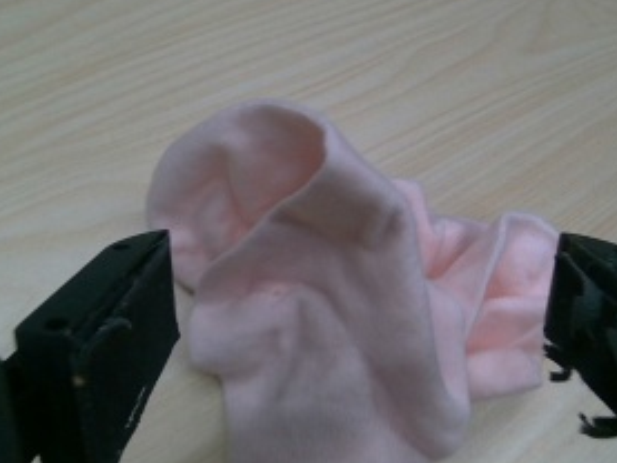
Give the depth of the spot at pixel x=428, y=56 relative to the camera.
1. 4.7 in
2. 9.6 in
2.
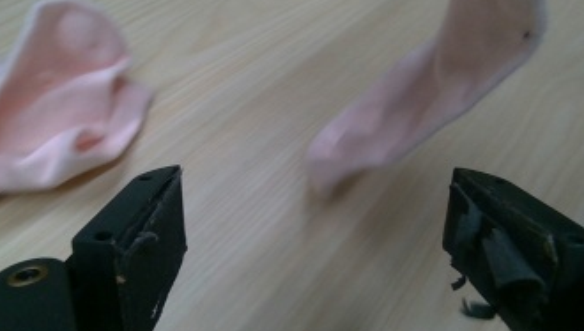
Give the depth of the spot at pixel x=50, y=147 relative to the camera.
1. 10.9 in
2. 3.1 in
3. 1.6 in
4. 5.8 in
4.
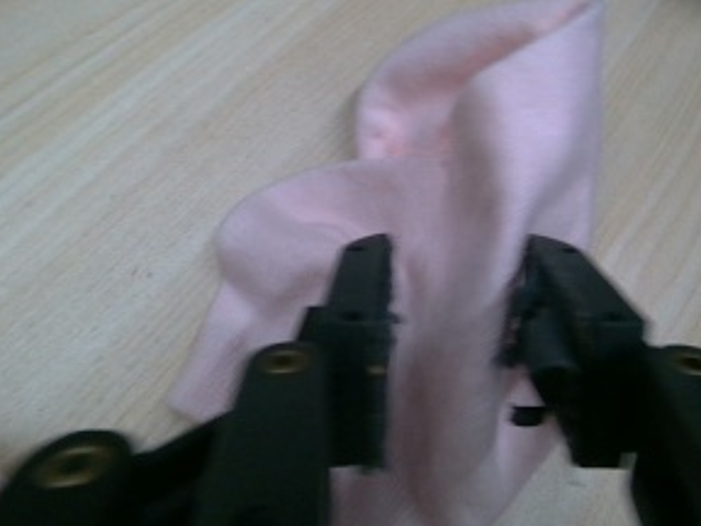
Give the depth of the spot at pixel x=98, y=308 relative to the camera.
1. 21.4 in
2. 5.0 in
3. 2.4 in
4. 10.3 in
2.
